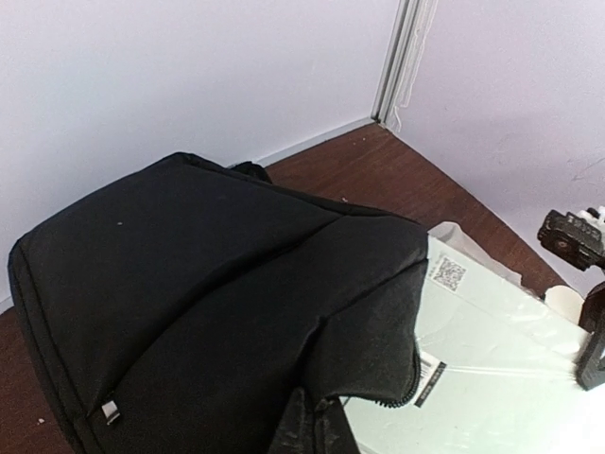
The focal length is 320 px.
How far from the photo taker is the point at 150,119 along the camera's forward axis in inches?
13.78

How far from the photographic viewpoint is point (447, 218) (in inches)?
19.34

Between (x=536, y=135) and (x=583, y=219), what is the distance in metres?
0.348

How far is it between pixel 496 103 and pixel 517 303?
0.446 metres

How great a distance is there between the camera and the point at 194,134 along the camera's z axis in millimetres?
414

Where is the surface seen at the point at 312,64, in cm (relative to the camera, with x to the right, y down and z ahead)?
(0.3, -27.9, 46.6)

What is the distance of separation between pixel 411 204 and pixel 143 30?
454 millimetres

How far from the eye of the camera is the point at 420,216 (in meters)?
0.487

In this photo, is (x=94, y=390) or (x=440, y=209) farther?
(x=440, y=209)

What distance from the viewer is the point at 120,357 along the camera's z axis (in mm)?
193

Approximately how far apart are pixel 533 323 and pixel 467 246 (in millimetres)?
211

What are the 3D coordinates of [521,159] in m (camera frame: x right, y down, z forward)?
(0.384, -0.141, 0.481)

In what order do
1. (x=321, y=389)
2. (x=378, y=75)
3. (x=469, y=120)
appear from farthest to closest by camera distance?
(x=378, y=75)
(x=469, y=120)
(x=321, y=389)

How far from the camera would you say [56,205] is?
1.047 feet

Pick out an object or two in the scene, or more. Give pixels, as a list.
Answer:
- bag (207, 284)

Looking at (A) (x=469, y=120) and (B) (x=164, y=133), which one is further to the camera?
(A) (x=469, y=120)

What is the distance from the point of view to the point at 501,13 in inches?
14.57

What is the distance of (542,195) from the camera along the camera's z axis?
474mm
